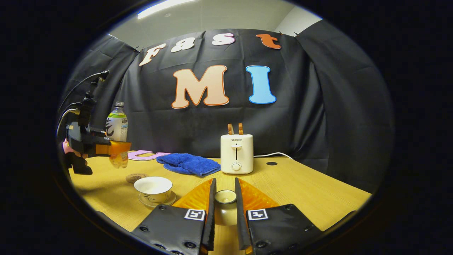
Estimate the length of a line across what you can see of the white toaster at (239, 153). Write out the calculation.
Physical size ≈ 12.8 cm
Edge pixels: (221, 153), (253, 153)
Apparent size = 253 - 221 = 32 px
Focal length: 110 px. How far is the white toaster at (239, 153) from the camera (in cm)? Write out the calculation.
Distance = focal length × physical size / apparent size = 110 × 12.8 / 32 = 44.0 cm
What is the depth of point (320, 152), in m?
0.61
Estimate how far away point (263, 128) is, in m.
0.68
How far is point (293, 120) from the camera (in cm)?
66.0
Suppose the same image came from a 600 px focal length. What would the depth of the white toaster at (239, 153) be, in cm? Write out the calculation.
Distance = focal length × physical size / apparent size = 600 × 12.8 / 32 = 240.0 cm
